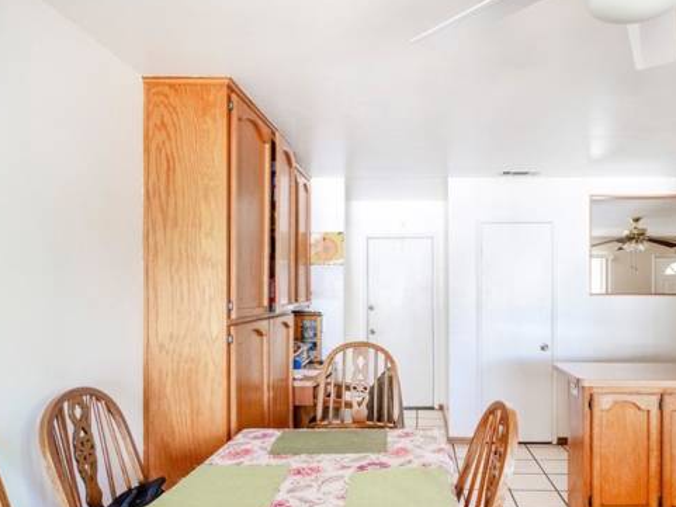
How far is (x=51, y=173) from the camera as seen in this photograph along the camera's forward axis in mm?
1675

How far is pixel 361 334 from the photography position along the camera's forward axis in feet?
15.9

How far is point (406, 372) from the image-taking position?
188 inches

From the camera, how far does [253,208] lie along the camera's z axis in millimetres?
2361

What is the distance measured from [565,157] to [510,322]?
1433mm

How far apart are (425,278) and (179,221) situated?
3.17 m

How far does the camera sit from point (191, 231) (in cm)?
208

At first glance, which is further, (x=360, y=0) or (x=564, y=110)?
(x=564, y=110)

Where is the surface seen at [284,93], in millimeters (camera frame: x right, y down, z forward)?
(-222, -738, 2286)

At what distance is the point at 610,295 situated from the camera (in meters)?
3.61

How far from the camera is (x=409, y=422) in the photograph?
433 centimetres

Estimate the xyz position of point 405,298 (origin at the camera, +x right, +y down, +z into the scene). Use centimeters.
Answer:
(75, 48, 483)

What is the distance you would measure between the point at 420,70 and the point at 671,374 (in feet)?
7.32

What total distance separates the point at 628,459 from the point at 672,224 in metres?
5.11

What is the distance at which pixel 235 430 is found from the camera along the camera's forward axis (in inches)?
80.6

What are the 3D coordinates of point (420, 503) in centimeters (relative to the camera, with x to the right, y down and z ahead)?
(23, 67, 117)

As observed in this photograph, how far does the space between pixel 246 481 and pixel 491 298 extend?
9.59 feet

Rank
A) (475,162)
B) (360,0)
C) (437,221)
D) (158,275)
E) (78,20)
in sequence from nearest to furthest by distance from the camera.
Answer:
(360,0)
(78,20)
(158,275)
(475,162)
(437,221)

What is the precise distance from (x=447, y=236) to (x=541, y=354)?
133cm

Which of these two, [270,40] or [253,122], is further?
[253,122]

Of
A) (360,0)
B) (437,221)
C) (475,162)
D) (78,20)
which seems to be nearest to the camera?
(360,0)

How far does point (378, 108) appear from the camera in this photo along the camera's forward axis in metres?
2.38

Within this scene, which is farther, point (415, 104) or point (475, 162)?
point (475, 162)
